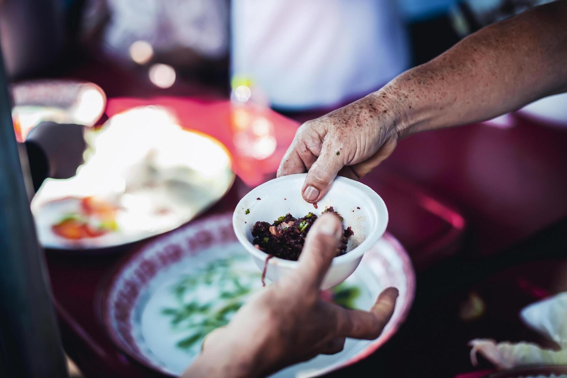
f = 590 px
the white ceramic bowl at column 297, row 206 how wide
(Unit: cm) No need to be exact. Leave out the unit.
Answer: 11
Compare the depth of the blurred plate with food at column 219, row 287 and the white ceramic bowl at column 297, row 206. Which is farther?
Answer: blurred plate with food
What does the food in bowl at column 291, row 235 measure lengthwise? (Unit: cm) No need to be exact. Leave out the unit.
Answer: 7
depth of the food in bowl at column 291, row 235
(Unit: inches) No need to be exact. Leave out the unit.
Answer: 17
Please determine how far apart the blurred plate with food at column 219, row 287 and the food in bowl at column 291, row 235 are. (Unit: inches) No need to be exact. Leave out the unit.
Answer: 9
